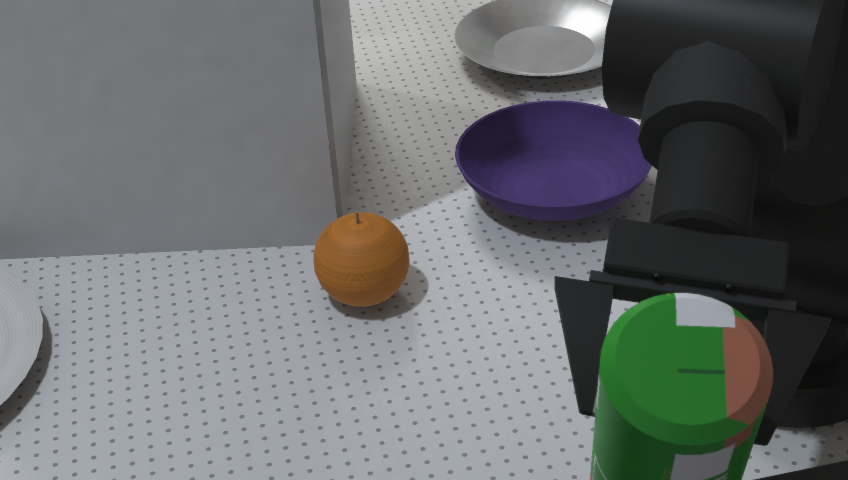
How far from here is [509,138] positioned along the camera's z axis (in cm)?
115.9

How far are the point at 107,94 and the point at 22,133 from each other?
0.08 meters

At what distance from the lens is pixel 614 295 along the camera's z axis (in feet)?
2.11

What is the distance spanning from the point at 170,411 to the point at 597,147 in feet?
1.46

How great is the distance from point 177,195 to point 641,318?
58.3 centimetres

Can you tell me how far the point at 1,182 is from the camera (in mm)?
1041

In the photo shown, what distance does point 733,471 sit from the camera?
0.56m

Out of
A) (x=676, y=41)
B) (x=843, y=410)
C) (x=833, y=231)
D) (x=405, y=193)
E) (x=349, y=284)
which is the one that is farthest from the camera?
(x=405, y=193)

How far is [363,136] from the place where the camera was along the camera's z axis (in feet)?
3.98

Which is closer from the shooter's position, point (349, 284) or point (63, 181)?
point (349, 284)

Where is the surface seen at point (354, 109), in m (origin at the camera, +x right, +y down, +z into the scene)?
(-0.066, -0.123, 1.248)

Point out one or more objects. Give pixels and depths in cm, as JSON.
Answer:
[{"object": "bowl", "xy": [552, 159], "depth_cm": 115.7}]

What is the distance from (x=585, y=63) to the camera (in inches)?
50.94

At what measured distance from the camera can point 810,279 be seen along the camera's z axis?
2.698ft

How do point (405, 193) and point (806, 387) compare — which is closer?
point (806, 387)

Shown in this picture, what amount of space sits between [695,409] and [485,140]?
64.6 centimetres

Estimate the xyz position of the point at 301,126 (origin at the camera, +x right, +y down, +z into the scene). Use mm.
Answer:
(-94, -87, 1013)

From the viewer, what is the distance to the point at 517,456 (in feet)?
2.87
